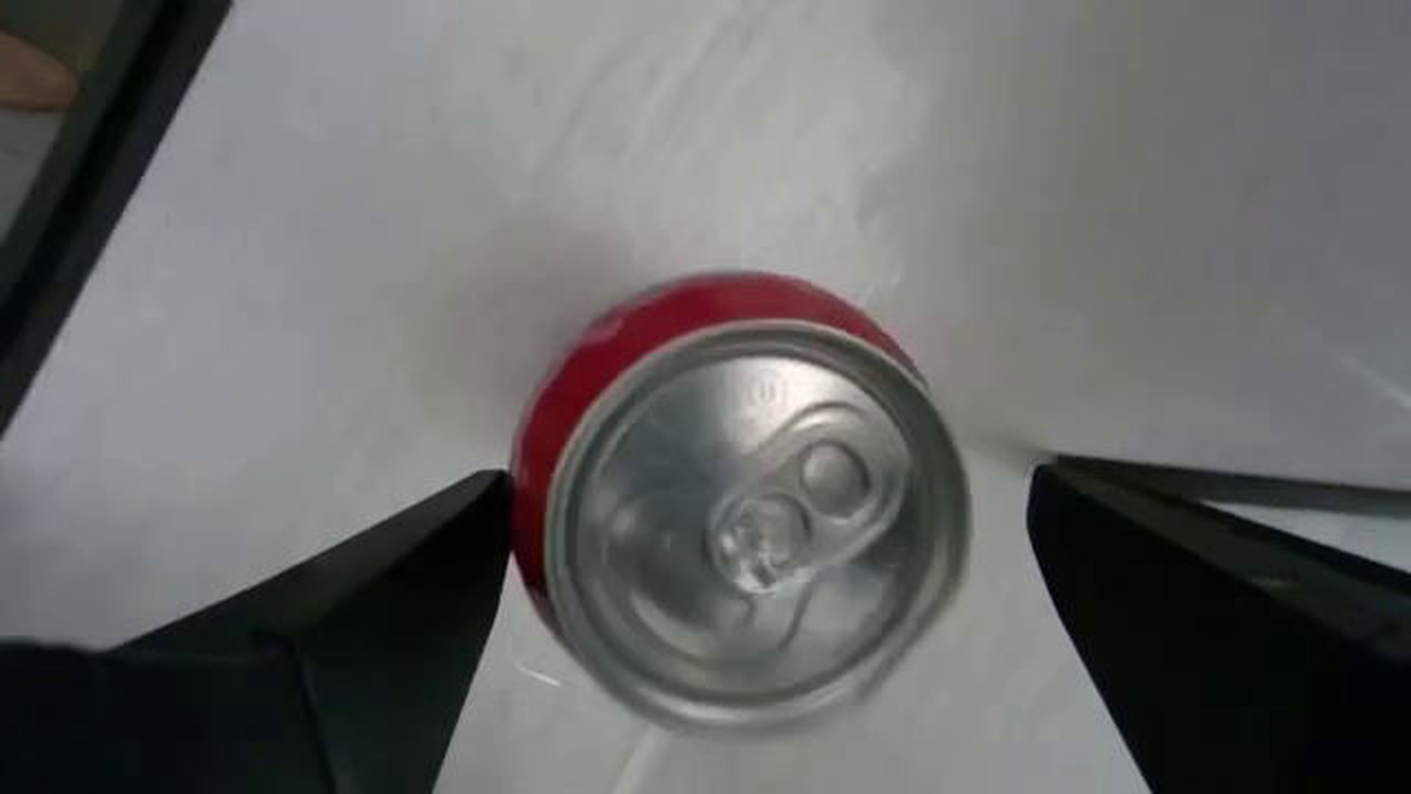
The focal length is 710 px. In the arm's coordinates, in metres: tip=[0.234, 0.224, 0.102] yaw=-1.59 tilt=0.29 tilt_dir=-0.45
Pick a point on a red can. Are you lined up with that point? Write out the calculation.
Red can: at (739, 519)
Spot straight below the gripper: (771, 514)
Offset right in the image ~ -0.009 m
Offset up in the image ~ 0.005 m
Image right, in the arm's axes = (cos(yaw), sin(yaw)) = (cos(-1.59), sin(-1.59)) = (-0.019, -1.000)
Image up, in the arm's axes = (-sin(yaw), cos(yaw)) = (1.000, -0.019)
Move = offset right * image right + offset up * image up = -0.009 * (-0.019, -1.000) + 0.005 * (1.000, -0.019) = (0.005, 0.009) m
Target = tip + move = (0.234, 0.224) + (0.005, 0.009) = (0.239, 0.233) m
Distance to move = sqrt(0.005**2 + 0.009**2) = 0.010 m
Lined up (within 0.02 m)? 0.010 < 0.02, so yes
